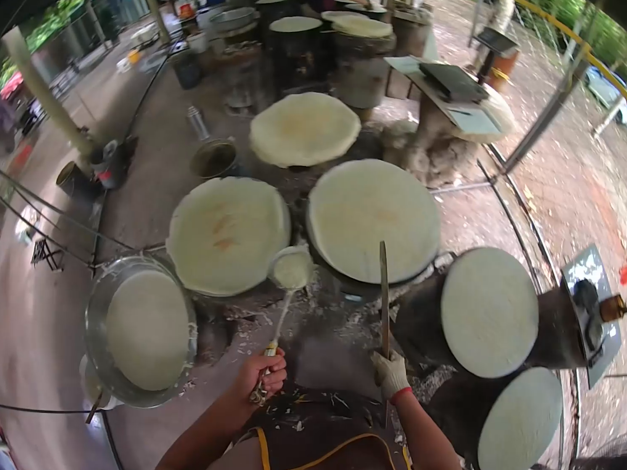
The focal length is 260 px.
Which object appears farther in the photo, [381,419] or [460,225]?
[460,225]

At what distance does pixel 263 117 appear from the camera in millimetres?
874

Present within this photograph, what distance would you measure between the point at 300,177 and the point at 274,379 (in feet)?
2.804

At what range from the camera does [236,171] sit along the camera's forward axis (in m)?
1.335

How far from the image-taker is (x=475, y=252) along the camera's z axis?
0.687 m

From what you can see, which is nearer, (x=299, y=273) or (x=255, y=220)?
(x=299, y=273)

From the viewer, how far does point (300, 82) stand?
1.956 meters

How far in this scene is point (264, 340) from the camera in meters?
1.337

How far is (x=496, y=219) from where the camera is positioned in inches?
65.15

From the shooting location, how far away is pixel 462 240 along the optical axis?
1.597 meters

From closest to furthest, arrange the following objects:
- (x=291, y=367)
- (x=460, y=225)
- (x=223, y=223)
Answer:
1. (x=223, y=223)
2. (x=291, y=367)
3. (x=460, y=225)

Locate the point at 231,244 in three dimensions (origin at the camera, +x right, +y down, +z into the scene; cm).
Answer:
(-22.3, 2.5, 68.4)

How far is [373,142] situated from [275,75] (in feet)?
3.382

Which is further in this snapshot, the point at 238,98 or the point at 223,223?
the point at 238,98

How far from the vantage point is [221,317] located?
1126 mm

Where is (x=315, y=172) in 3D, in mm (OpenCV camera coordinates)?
(8, -250, 1013)

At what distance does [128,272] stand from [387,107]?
2.452 meters

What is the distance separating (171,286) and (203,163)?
0.906m

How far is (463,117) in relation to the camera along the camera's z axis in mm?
1085

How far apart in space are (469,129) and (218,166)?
1.407 m

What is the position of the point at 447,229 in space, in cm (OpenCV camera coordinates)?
(93.6, -4.5, 163.7)

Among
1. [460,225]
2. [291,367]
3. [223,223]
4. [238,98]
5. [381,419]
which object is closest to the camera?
[381,419]

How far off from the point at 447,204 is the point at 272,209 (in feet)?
4.853
